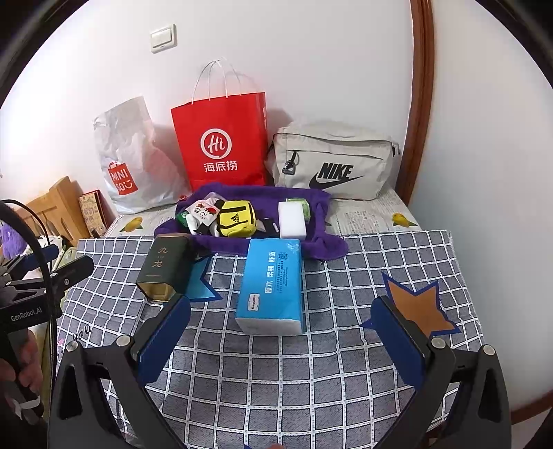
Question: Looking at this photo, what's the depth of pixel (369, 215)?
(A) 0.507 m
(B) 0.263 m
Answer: (A) 0.507 m

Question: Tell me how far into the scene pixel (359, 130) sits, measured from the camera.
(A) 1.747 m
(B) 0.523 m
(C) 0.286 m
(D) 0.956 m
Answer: (B) 0.523 m

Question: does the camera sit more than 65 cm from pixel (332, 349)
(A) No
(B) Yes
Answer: (A) No

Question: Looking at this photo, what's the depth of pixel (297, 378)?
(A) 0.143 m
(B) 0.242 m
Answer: (B) 0.242 m

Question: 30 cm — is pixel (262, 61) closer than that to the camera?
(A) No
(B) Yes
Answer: (A) No

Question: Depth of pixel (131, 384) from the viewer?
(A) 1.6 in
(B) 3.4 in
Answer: (A) 1.6 in

